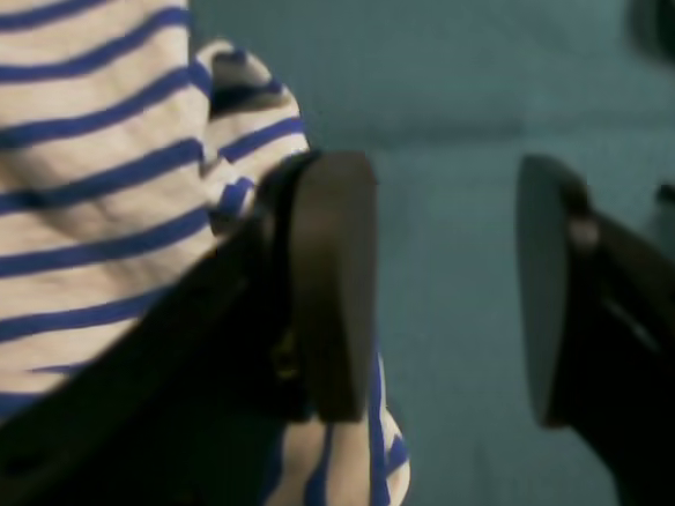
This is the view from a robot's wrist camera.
* **the spot at (x=19, y=75) camera depth (centimetres):** 17.4
* **lens-to-spot at (x=591, y=8) distance (centimetres):** 19.1
* **distance between the spot at (x=603, y=113) and the spot at (x=235, y=24) (centimetres):** 12.0
* **the spot at (x=227, y=453) camera range (centimetres):** 8.4
* **the spot at (x=392, y=394) depth from viewpoint (centimetres):** 20.0
* **estimated depth of the spot at (x=603, y=113) (centimetres):** 19.1
